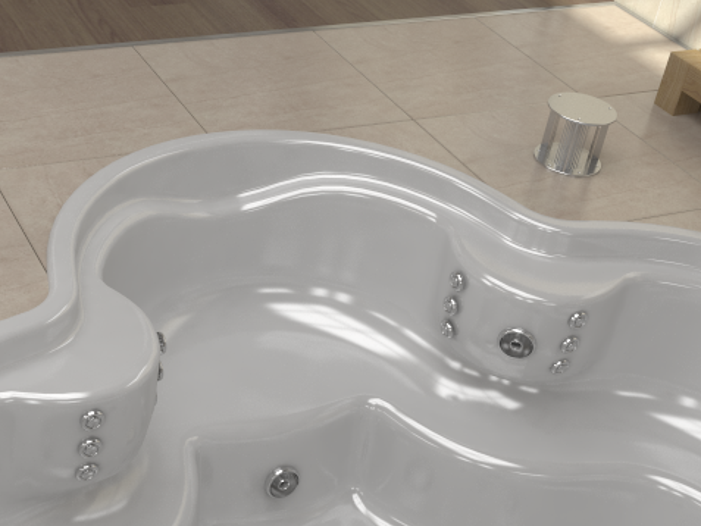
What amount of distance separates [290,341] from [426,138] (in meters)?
0.55

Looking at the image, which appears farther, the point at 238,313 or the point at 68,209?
the point at 238,313

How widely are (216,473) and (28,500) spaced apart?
0.50m

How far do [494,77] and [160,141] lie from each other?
957 mm

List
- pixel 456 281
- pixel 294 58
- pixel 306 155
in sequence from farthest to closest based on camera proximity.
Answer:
pixel 294 58 → pixel 306 155 → pixel 456 281

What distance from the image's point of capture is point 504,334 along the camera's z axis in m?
2.62

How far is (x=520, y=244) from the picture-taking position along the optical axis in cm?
271

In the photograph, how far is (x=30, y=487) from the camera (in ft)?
7.15

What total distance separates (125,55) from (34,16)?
29 centimetres

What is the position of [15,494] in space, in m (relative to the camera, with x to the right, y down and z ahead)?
(-0.57, 0.40, 2.19)

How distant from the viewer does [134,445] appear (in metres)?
2.25

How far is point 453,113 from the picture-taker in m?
3.08

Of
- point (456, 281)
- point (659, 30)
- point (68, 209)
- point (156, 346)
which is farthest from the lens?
point (659, 30)

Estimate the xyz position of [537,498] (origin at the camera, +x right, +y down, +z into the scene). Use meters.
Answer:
(0.38, 0.48, 2.72)

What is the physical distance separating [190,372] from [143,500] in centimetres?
40

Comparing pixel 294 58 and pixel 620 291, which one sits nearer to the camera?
pixel 620 291

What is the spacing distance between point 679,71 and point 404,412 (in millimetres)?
1119

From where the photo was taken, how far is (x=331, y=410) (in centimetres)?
273

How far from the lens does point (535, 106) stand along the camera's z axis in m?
3.18

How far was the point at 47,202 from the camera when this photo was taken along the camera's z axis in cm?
247

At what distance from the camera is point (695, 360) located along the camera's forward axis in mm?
2802

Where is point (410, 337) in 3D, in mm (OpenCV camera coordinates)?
(130, 163, 2895)

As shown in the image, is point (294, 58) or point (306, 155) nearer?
point (306, 155)
